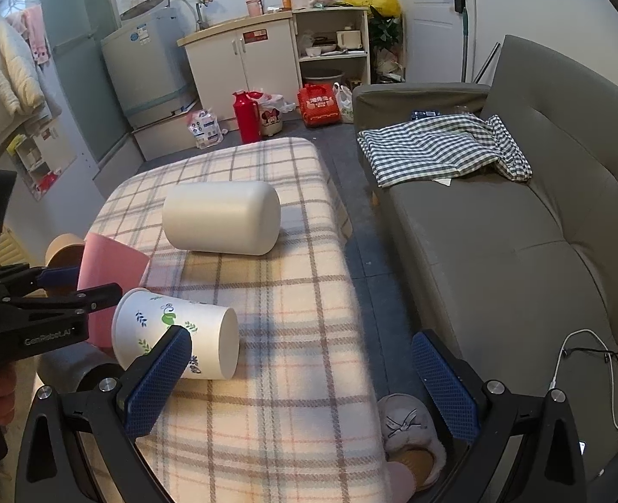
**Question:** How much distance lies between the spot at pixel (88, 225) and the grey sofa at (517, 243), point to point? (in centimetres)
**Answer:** roughly 181.1 cm

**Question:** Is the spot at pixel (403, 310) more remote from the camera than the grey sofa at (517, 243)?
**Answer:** yes

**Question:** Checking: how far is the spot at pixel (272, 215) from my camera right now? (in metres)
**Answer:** roughly 0.232 m

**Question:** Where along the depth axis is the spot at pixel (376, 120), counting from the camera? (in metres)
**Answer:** roughly 0.832 m

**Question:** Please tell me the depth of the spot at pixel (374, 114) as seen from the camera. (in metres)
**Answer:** roughly 0.817 m

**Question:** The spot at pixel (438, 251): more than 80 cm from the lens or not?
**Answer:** no

